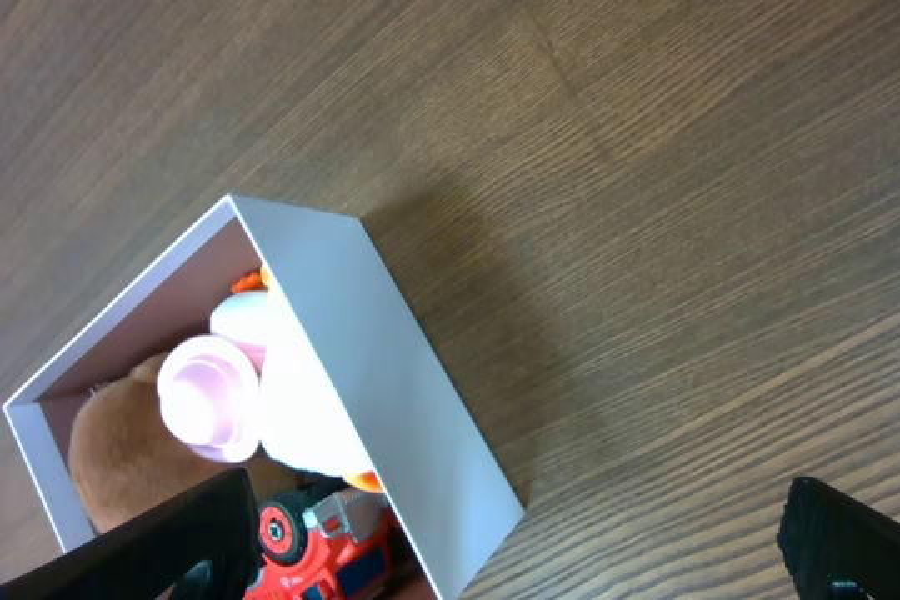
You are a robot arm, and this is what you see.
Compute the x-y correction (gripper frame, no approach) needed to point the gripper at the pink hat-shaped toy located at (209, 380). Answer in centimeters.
Left: 16.0 centimetres, down: 7.7 centimetres
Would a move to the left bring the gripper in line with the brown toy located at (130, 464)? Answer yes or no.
Yes
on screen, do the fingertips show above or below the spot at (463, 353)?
Below
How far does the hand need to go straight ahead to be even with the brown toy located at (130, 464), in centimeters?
About 13.4 centimetres
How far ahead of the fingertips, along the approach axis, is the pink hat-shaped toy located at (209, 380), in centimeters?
About 15.3 centimetres
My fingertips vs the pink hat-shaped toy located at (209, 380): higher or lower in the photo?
Lower
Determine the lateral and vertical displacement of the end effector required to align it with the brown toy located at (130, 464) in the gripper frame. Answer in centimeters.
Left: 19.8 centimetres, down: 11.4 centimetres
